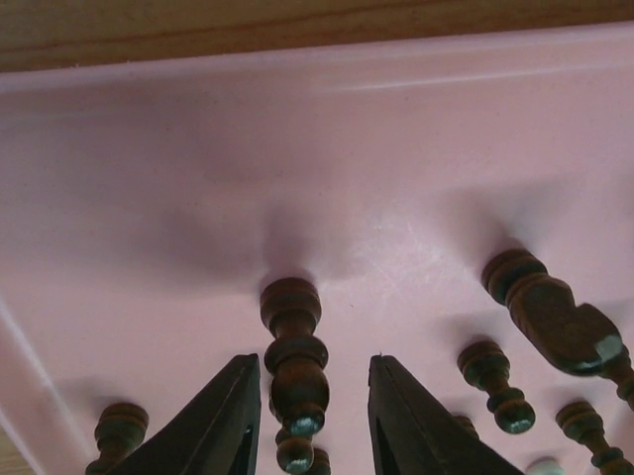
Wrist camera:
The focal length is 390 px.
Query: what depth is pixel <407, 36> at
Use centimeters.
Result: roughly 8.6cm
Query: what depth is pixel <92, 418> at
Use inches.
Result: roughly 5.0in
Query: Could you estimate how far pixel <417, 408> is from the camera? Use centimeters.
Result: roughly 6.5cm
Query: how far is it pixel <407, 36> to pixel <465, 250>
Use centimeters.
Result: roughly 6.0cm
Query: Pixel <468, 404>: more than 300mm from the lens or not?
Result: no
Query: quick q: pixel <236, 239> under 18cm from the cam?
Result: yes
